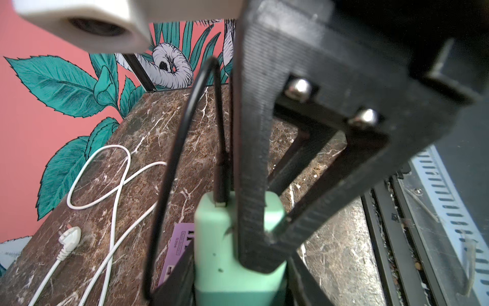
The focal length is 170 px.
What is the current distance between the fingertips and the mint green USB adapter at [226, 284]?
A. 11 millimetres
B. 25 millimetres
B.
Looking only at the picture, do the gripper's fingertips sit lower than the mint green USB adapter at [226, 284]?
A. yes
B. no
B.
